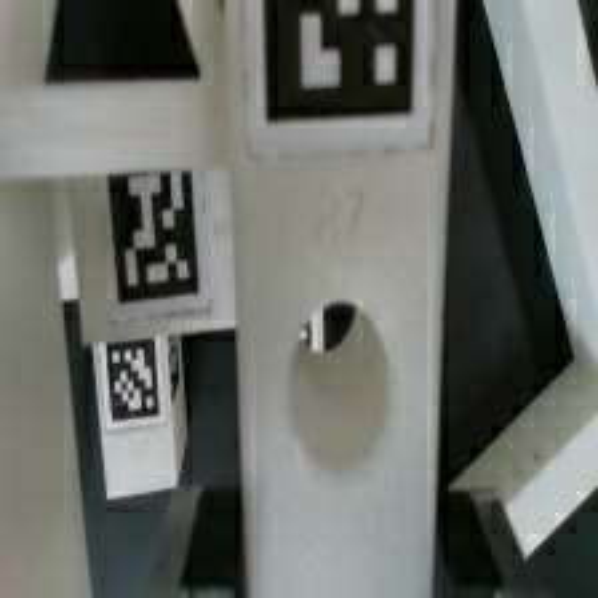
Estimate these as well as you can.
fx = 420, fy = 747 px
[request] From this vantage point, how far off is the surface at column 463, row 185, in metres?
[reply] roughly 0.210 m
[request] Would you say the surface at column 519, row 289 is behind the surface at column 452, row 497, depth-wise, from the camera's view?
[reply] yep
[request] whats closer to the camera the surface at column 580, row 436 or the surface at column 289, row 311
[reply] the surface at column 289, row 311
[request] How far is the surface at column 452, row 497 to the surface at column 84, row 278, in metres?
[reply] roughly 0.091 m
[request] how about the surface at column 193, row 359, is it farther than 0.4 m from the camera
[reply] nope
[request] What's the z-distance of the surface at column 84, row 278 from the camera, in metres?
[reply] roughly 0.106 m
